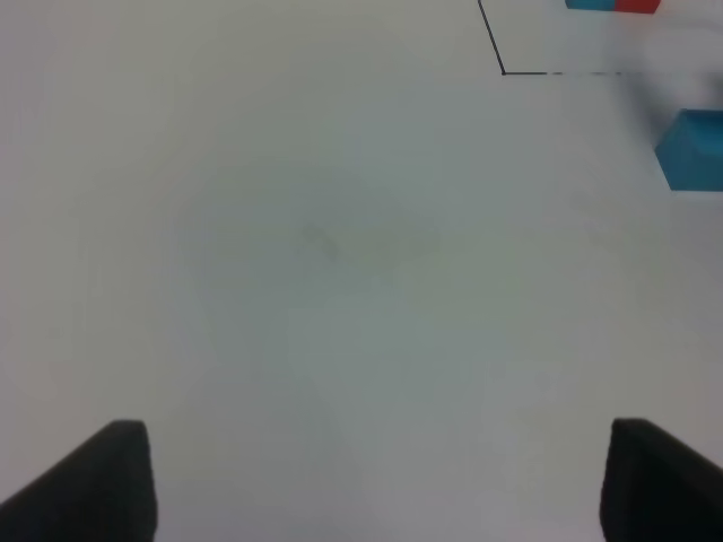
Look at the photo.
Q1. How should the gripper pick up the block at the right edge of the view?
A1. Move right until the whole block is in view, then grip it gently by two opposite sides.

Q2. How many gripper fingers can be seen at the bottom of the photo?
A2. Two fingers

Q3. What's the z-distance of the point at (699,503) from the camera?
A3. 0.089 m

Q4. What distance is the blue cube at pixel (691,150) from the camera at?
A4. 0.444 m

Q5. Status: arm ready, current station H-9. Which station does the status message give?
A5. Station H-9

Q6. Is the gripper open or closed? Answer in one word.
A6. Open

